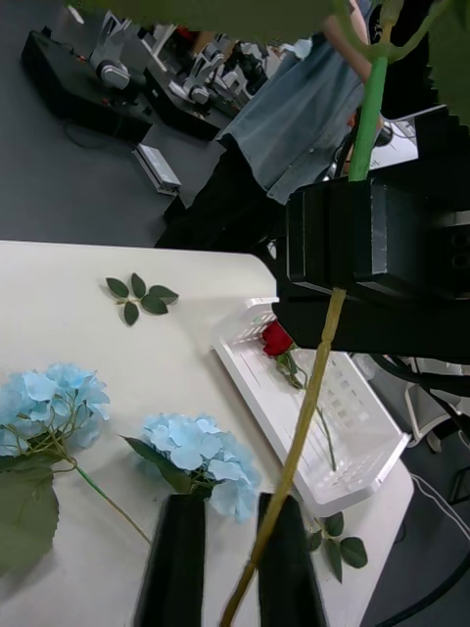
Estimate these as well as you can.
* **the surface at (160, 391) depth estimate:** 0.58 m
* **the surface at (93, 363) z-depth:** 0.53 m
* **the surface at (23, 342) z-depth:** 0.48 m
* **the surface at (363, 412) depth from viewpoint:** 0.80 m
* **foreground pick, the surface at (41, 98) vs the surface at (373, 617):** the surface at (373, 617)
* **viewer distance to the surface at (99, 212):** 2.03 m
